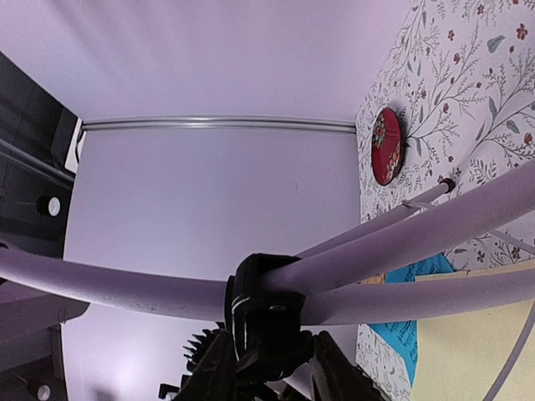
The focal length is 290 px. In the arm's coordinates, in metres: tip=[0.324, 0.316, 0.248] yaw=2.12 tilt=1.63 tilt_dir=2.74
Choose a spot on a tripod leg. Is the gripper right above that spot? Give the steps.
Tripod leg: at (355, 304)
Going straight down, the gripper lands at: (272, 344)
Gap right in the image ≈ 0.018 m
Gap up in the image ≈ 0.016 m
Image right, in the arm's axes = (cos(yaw), sin(yaw)) = (cos(2.12), sin(2.12)) = (-0.522, 0.853)
Image up, in the arm's axes = (-sin(yaw), cos(yaw)) = (-0.853, -0.522)
Move = gap right × image right + gap up × image up = 0.018 × (-0.522, 0.853) + 0.016 × (-0.853, -0.522) = (-0.023, 0.007) m
New position = tip + move = (0.324, 0.316) + (-0.023, 0.007) = (0.301, 0.323) m
Length of the move = √((-0.023)² + 0.007²) = 0.024 m
Lined up (within 0.02 m)? 0.024 ≥ 0.02, so no
